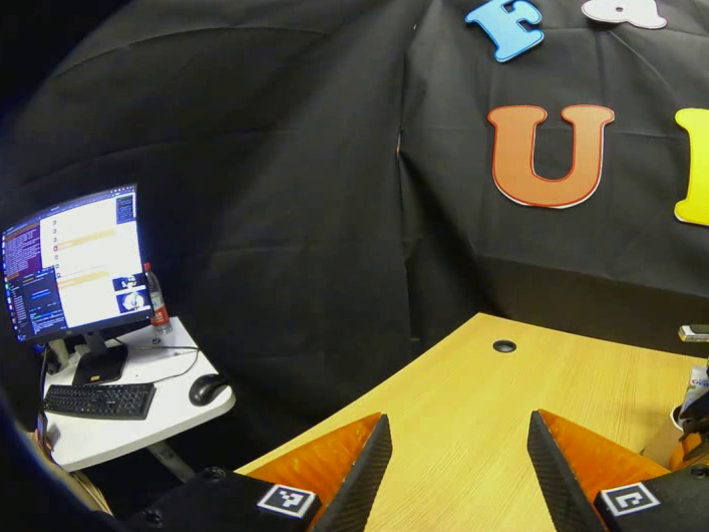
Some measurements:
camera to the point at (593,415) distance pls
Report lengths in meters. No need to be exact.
Roughly 0.33 meters

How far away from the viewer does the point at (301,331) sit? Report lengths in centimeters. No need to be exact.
Roughly 77 centimeters

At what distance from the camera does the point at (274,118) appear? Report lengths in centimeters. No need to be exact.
Roughly 65 centimeters

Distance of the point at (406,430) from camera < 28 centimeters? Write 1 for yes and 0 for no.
0

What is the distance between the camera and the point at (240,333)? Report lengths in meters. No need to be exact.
Roughly 0.72 meters

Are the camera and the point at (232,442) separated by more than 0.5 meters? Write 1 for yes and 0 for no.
1

